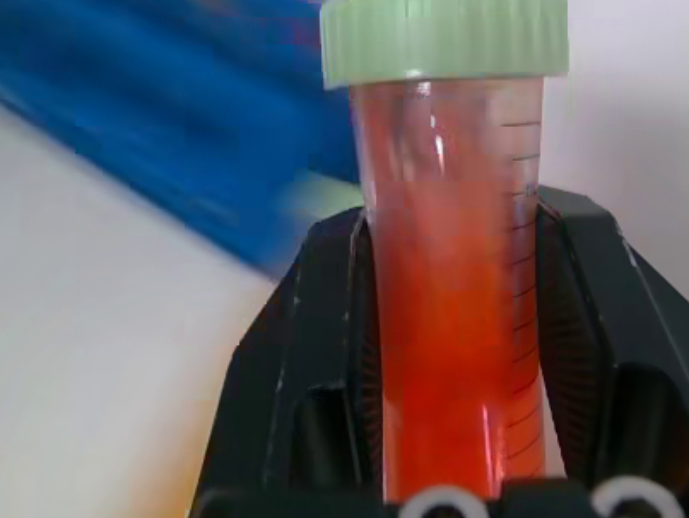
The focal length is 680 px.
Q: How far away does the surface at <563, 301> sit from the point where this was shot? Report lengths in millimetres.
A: 80 millimetres.
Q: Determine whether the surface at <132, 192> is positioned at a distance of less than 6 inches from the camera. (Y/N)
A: N.
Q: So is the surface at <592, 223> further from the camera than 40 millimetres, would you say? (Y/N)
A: Y.
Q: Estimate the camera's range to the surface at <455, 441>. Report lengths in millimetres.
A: 96 millimetres.
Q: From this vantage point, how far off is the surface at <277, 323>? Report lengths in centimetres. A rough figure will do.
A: 7 centimetres.
